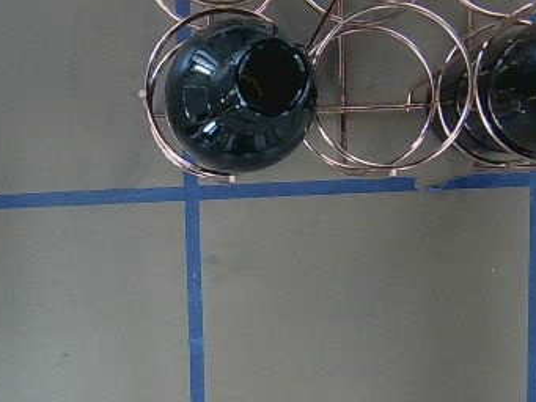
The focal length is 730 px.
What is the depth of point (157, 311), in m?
0.506
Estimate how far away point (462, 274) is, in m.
0.505
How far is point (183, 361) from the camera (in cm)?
51.1
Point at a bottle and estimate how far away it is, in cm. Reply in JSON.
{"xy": [238, 91], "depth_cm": 24.1}
